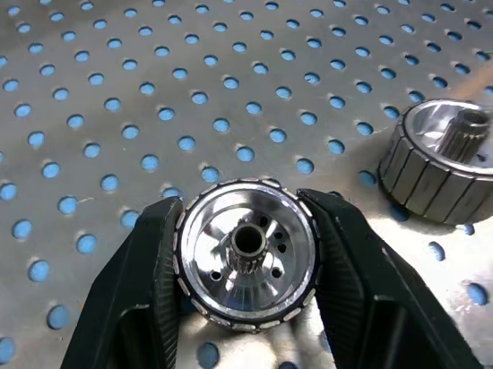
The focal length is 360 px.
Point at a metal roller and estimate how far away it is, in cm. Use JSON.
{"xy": [436, 167], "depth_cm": 10.0}
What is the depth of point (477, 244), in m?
0.117
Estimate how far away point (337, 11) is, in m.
0.178
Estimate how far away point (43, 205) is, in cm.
11.9
